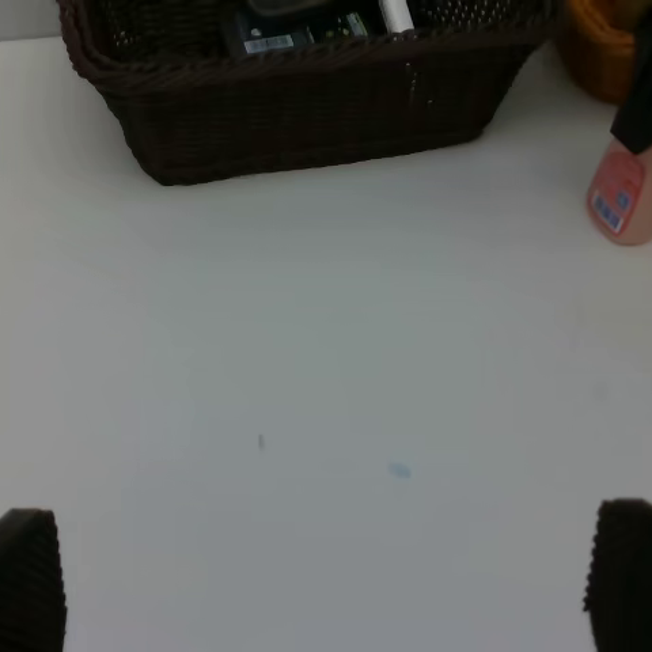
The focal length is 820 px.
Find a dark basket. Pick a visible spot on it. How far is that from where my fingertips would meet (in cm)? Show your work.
Where the fingertips would meet: at (324, 531), depth ≈ 12.4 cm
Dark basket: at (205, 116), depth ≈ 48.9 cm
Ahead = object depth - fingertip depth = 48.9 - 12.4 = 36.5 cm
Right of the fingertips ≈ -6.1 cm
Down from the fingertips ≈ -15.7 cm
Straight-line distance = √(ahead² + right² + down²) = √(36.5² + (-6.1)² + (-15.7)²) = 40.2 cm
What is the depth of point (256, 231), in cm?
52.0
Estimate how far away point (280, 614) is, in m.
0.38
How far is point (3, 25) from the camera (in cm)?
61.7
